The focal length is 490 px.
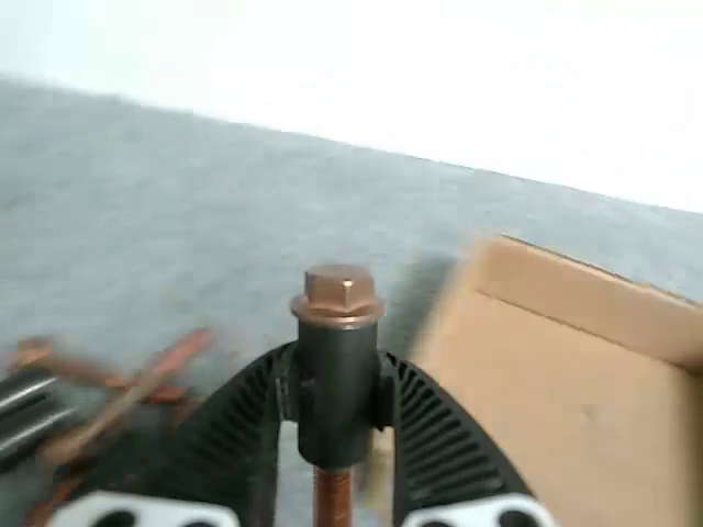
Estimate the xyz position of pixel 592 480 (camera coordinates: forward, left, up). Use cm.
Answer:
(21.3, -9.7, -9.2)

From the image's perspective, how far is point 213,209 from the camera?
1.083 feet

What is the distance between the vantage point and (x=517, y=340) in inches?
10.75

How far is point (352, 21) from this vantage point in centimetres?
38.4

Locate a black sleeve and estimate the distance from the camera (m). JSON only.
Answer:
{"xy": [335, 407], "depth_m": 0.113}

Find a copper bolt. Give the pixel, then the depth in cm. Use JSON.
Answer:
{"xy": [337, 298], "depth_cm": 11.0}

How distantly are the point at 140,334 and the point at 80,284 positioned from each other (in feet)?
0.163

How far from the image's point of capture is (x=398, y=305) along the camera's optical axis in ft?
0.929

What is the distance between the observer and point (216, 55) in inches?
16.17

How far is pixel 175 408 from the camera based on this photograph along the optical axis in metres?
0.209

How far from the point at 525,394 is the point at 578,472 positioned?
0.041m

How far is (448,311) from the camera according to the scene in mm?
227

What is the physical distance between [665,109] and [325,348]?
1.325 ft

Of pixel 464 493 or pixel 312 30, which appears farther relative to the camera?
pixel 312 30

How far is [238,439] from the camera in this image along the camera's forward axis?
8.8 centimetres

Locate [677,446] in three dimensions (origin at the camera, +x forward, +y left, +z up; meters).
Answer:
(0.235, -0.147, -0.086)

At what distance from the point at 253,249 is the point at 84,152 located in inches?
6.50

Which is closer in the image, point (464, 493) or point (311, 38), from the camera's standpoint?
point (464, 493)

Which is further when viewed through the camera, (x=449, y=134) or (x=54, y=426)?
(x=449, y=134)
